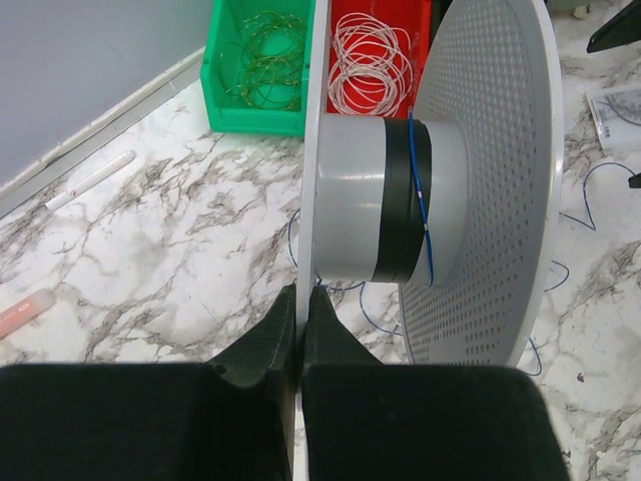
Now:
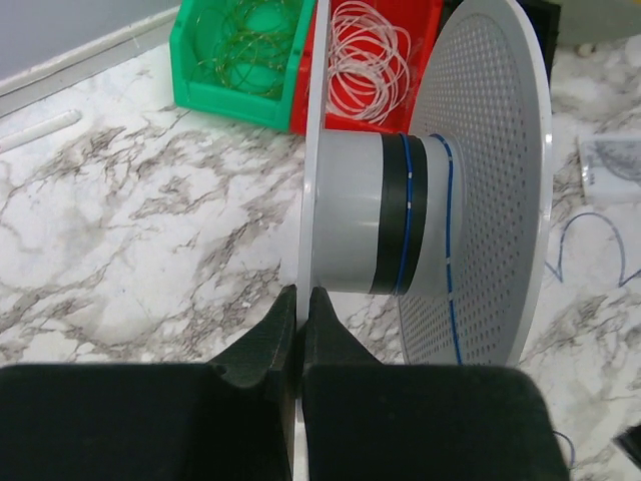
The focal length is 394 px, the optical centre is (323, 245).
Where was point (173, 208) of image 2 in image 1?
[222, 220]
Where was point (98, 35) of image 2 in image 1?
[140, 85]
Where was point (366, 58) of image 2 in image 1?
[371, 60]
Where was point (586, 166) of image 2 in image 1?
[599, 121]
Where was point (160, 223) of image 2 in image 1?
[212, 235]
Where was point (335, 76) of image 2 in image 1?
[345, 81]
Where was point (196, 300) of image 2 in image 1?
[252, 297]
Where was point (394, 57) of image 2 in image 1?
[397, 54]
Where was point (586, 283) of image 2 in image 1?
[617, 231]
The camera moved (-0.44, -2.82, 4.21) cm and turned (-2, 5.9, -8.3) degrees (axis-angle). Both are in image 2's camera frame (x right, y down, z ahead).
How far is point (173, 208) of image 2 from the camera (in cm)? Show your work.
In image 1: (222, 220)
Lens distortion: small
Without the rotation = (222, 220) rotated by (2, -5.9, 8.3) degrees = (183, 187)
Parallax in y = 187 − 208 = -21 px
Pixels from centre = 187 − 245 = -58 px
Depth = (focal length × move down − pixels from centre × move ahead) ÷ parallax = (394 × (-2.82) − (-58) × 4.21) ÷ (-21) = (-1111.08 − (-244.18)) ÷ (-21) = -866.9 ÷ (-21) = 41.3 cm
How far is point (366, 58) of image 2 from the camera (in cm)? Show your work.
In image 1: (371, 60)
Lens distortion: small
Without the rotation = (371, 60) rotated by (2, -5.9, 8.3) degrees = (358, 51)
Parallax in x = 358 − 366 = -8 px, too small to triangulate
Depth by eye ≈ 44.7 cm
